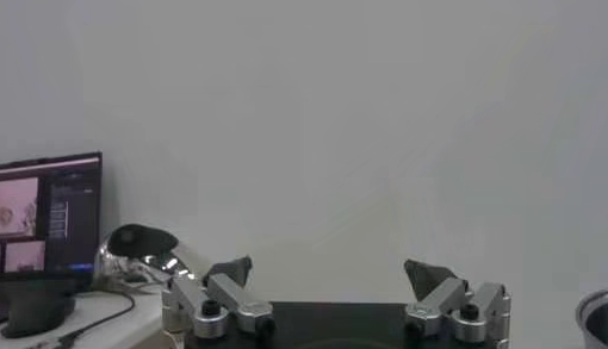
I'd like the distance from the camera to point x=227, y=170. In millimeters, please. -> approximately 729 mm
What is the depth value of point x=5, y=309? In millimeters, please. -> approximately 604 mm
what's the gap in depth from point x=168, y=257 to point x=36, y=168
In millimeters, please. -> approximately 134 mm
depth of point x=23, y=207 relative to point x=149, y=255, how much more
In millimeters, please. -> approximately 138 mm
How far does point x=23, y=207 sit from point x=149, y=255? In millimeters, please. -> approximately 349 mm
